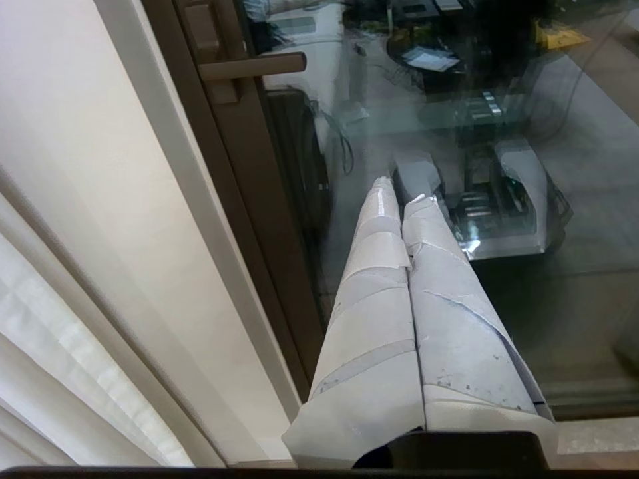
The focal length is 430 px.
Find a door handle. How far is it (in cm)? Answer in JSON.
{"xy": [252, 66], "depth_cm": 46.4}
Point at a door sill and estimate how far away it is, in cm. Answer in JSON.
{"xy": [622, 432], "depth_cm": 111.7}
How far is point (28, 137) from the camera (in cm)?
42.9
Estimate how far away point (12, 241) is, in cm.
45.9
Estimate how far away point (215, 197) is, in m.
0.585
